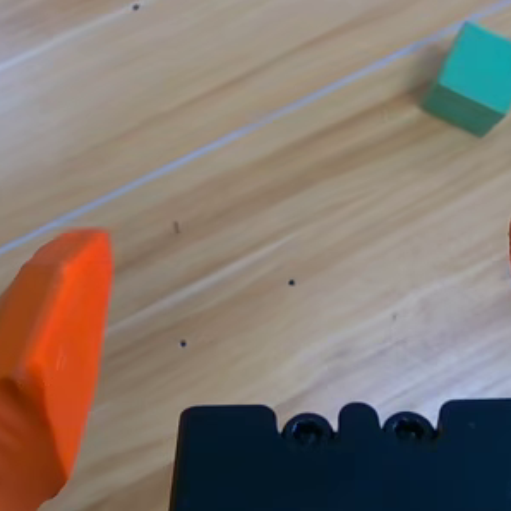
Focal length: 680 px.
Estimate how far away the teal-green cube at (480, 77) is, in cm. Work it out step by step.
Real size ~ 5.1 cm
Endpoints: (457, 124), (501, 37)
Apparent size = sqrt((501 - 457)**2 + (124 - 37)**2) = 97 px
Depth = focal length * real size / apparent size = 680 * 5.1 / 97 = 35.8 cm
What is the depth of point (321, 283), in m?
0.370
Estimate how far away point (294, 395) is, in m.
0.359
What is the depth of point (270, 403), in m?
0.357
